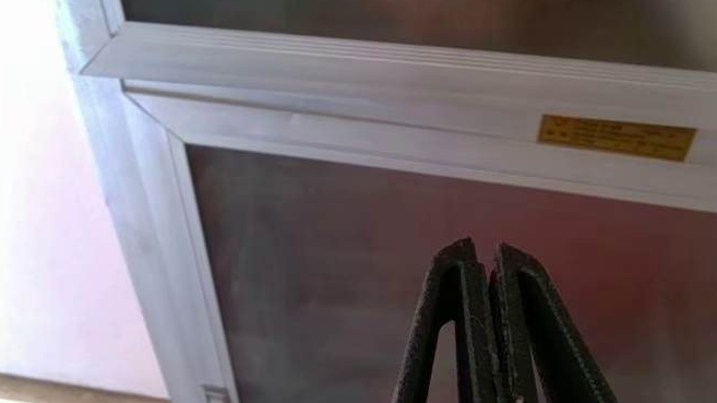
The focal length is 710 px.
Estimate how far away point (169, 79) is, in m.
0.435
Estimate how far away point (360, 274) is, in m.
0.538
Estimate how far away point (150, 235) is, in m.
0.539
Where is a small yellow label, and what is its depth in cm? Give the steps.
Position in the image: (653, 141)
Opposite edges: (540, 130), (689, 145)
Apparent size = sqrt((689 - 540)**2 + (145 - 130)**2) = 150 px
Physical size ~ 8.7 cm
Depth = focal length * physical size / apparent size = 710 * 8.7 / 150 = 41.2 cm
